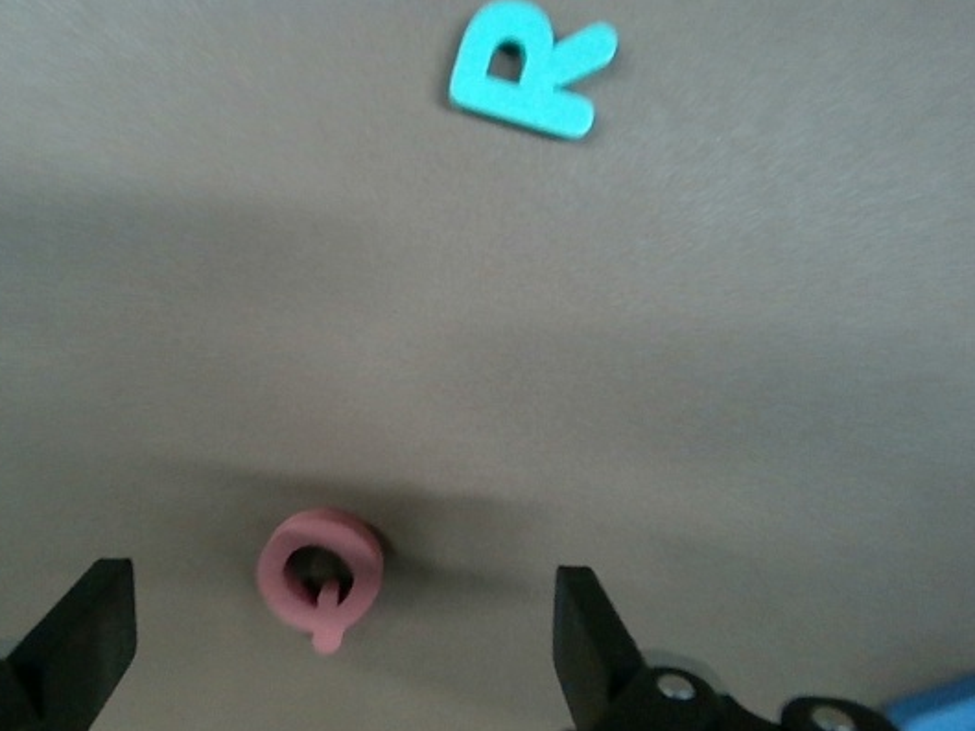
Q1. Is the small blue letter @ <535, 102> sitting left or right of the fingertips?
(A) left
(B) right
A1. (B) right

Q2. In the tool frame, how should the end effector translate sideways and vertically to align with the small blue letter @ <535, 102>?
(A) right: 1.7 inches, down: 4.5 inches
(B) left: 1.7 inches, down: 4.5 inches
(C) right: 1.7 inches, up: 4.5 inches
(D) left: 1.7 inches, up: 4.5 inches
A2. (C) right: 1.7 inches, up: 4.5 inches

